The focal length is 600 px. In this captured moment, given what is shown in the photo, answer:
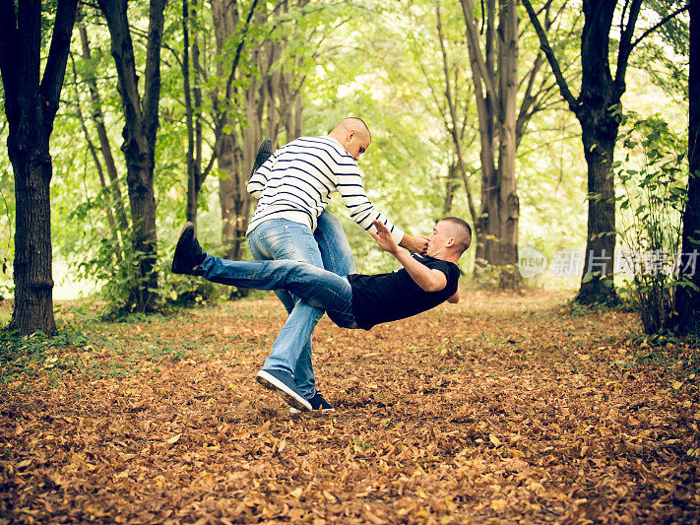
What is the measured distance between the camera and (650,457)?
340 cm

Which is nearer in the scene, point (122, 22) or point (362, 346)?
point (362, 346)

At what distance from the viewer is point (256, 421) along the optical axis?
4.24 meters

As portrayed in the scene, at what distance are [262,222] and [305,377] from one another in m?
1.20

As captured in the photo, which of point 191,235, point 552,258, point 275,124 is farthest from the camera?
point 552,258

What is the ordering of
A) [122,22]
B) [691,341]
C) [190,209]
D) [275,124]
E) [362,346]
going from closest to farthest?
[691,341] < [362,346] < [122,22] < [190,209] < [275,124]

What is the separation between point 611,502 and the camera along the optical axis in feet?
9.37

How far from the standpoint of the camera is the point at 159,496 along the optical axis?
9.50 feet

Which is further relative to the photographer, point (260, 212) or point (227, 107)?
point (227, 107)

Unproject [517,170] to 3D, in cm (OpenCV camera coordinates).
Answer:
(650, -356, 2338)

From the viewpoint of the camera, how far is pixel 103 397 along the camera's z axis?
15.6 ft

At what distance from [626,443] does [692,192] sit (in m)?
3.82

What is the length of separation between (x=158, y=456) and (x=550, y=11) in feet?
50.8

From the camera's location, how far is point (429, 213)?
77.8 feet

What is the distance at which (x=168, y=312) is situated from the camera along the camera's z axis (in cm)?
1005

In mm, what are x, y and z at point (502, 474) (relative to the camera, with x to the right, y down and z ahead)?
(821, 1139, 3237)

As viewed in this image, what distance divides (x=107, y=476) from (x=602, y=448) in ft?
9.18

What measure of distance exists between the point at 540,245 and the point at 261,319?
66.6 feet

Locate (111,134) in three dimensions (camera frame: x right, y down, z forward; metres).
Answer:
(-6.29, -3.38, 15.74)

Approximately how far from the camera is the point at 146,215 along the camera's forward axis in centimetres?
959

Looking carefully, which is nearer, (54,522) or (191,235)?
(54,522)

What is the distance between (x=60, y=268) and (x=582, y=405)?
22.3m

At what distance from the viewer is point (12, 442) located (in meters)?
3.53
